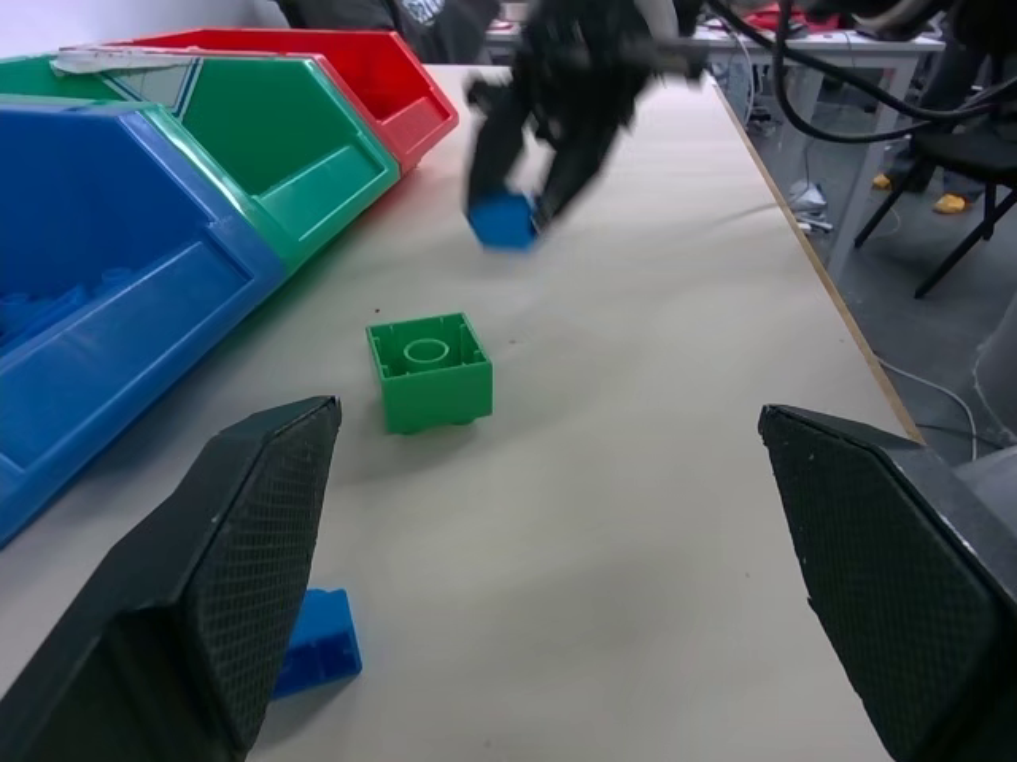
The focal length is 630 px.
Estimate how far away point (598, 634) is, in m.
0.132
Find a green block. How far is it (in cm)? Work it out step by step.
Position in the image: (436, 372)
Edges: (380, 382), (490, 362)
Span in the image = √((490 − 380)² + (382 − 362)²) = 112 px
Physical span ≈ 3.1 cm
Depth = focal length × physical span / span in the image = 630 × 3.1 / 112 = 17.4 cm
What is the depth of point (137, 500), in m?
0.164
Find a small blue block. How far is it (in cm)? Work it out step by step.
Position in the image: (499, 221)
Edges: (496, 197), (506, 249)
Span in the image = √((506 − 496)² + (249 − 197)²) = 53 px
Physical span ≈ 2.1 cm
Depth = focal length × physical span / span in the image = 630 × 2.1 / 53 = 25.0 cm
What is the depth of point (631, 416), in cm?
19.5
